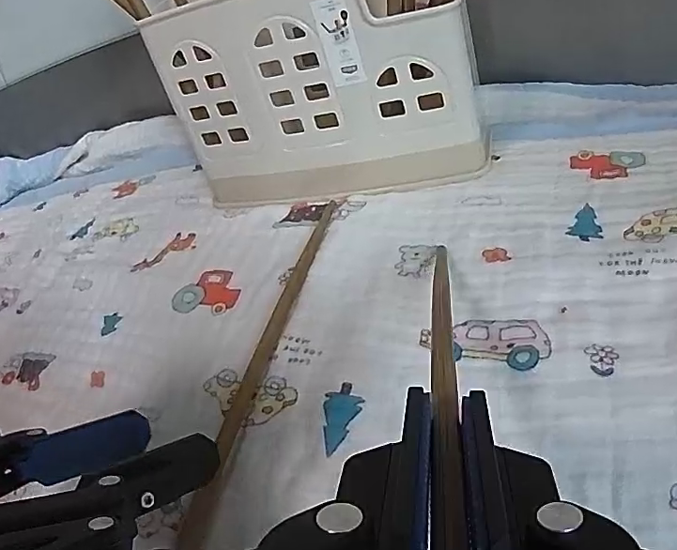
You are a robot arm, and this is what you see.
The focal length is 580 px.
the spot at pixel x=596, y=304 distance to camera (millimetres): 228
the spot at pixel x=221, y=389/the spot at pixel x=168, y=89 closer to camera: spot at pixel x=221, y=389
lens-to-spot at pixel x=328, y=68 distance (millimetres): 304
